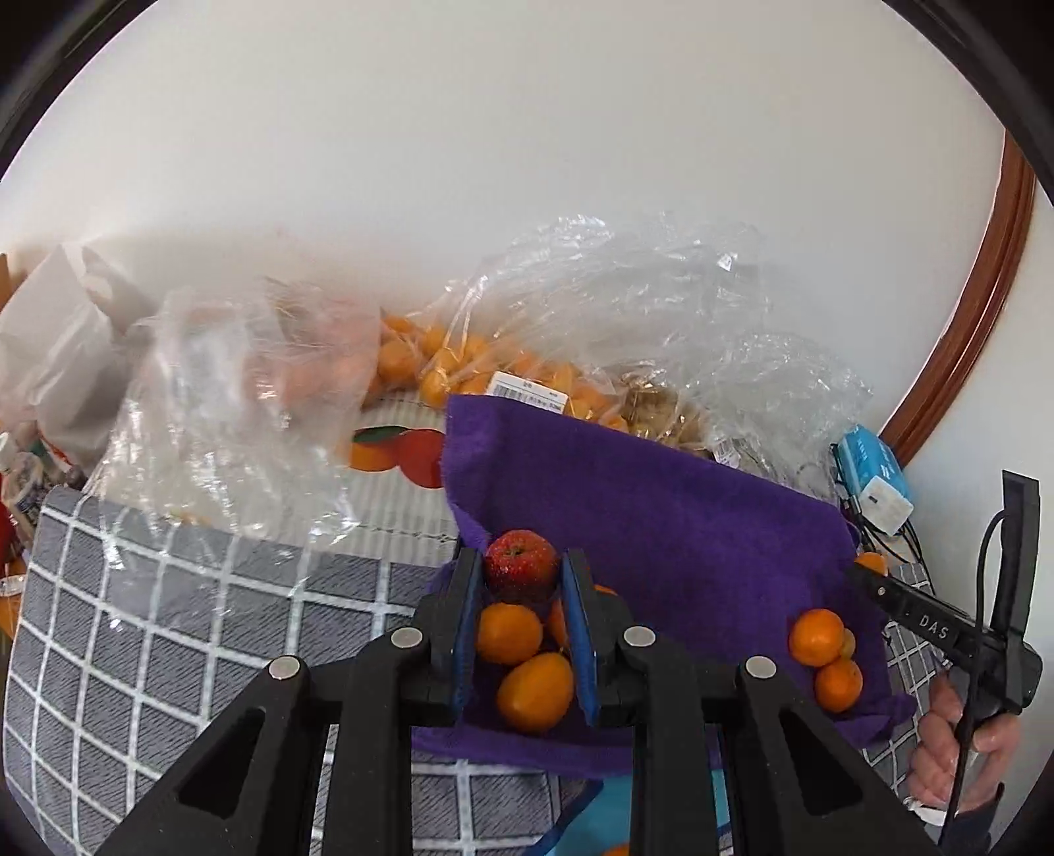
Which direction, right or left, would a robot push the small red apple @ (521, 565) to get it to the purple towel @ (715, 557)?
(a) left (b) right
=> b
Is the purple towel @ (715, 557) supposed to come closer to the camera or go farther from the camera to get to the small red apple?
(a) closer (b) farther
=> a
Does the small red apple measure narrower than 10 mm?
(a) No (b) Yes
=> a
